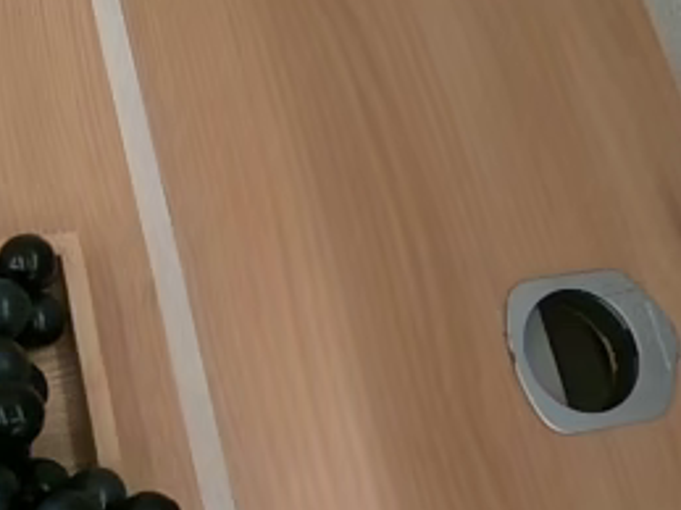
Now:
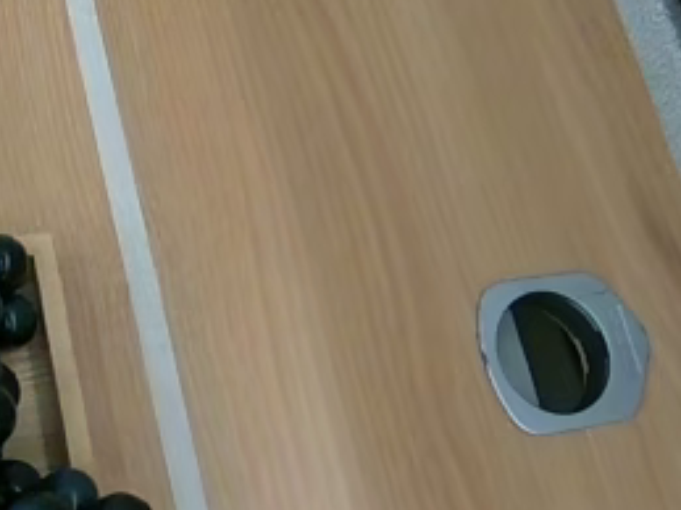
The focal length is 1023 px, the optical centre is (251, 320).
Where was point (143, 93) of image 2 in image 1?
[169, 92]
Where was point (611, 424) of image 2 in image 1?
[640, 423]
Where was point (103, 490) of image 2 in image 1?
[132, 488]
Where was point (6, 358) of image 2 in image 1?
[34, 357]
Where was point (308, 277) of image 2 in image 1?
[335, 275]
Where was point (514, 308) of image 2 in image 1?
[541, 306]
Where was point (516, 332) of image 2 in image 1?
[544, 330]
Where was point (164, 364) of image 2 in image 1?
[191, 362]
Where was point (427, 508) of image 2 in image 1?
[454, 507]
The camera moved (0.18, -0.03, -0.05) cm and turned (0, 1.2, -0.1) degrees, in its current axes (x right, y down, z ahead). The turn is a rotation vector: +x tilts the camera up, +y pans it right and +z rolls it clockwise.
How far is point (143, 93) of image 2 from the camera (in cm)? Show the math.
Match in image 1: (169, 92)
Lens distortion: small
Corrected for the turn = (169, 92) rotated by (0, -1.2, 0.1) degrees = (148, 91)
Shift in x = 148 − 143 = 5 px, too small to triangulate
Depth by eye ≈ 43.2 cm
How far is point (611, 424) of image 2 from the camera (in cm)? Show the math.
Match in image 1: (640, 423)
Lens distortion: small
Corrected for the turn = (640, 423) rotated by (0, -1.2, 0.1) degrees = (615, 423)
Shift in x = 615 − 611 = 4 px, too small to triangulate
Depth by eye ≈ 44.1 cm
